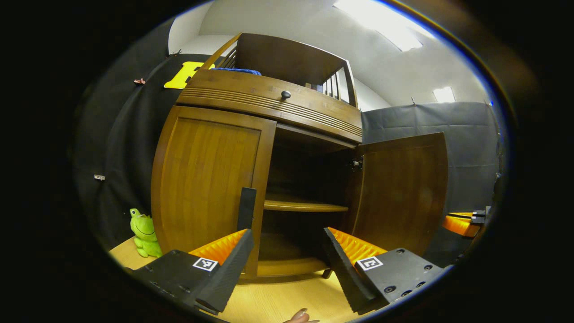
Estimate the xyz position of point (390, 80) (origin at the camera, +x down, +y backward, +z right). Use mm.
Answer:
(-1494, -1444, 1675)

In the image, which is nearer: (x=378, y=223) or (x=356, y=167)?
(x=378, y=223)

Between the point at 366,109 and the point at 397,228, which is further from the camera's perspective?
the point at 366,109

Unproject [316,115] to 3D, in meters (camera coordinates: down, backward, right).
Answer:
(-0.150, -0.372, 0.086)

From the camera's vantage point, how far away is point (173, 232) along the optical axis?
23.1 cm

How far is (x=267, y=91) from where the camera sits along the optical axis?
33.8 centimetres

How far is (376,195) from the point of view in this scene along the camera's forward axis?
0.315 m

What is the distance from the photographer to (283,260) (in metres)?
0.436

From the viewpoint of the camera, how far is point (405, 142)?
25.9cm

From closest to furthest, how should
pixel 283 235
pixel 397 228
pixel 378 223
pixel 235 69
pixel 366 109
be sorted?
pixel 397 228 < pixel 378 223 < pixel 235 69 < pixel 283 235 < pixel 366 109

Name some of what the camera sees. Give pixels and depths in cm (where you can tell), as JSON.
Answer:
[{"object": "shelf", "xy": [305, 206], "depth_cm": 36.5}, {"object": "light wood floor", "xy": [278, 300]}]

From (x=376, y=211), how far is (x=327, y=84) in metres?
0.806

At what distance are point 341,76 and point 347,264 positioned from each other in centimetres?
233.0

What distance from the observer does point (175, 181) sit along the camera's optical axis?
0.814 ft

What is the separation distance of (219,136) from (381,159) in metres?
0.409

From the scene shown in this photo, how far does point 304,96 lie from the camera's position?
371mm

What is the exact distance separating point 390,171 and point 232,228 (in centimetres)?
41.6

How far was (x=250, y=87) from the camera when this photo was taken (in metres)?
0.326
